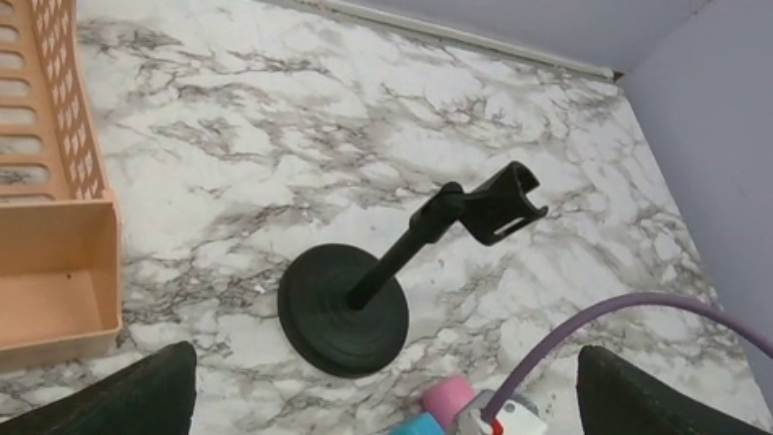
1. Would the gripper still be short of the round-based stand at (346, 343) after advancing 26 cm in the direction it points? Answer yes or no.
No.
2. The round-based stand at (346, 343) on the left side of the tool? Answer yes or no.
Yes.
